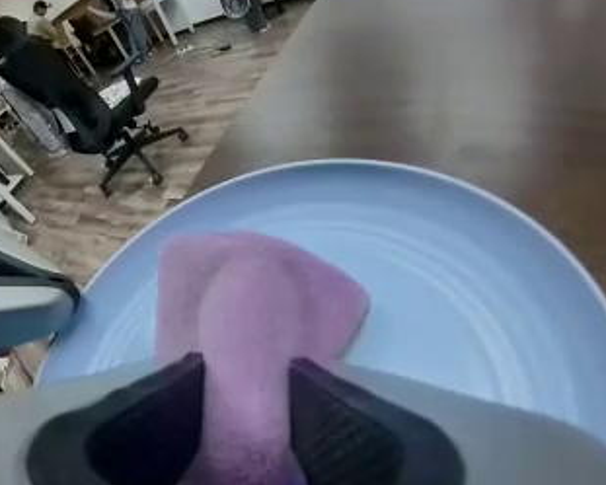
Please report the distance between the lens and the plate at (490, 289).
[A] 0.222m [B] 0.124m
[B]
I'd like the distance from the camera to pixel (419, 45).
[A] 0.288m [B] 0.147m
[A]
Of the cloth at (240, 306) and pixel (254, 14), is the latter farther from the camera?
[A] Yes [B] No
[A]
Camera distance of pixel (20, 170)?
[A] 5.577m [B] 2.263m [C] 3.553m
[B]
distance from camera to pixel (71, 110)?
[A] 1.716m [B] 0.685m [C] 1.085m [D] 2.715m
[C]
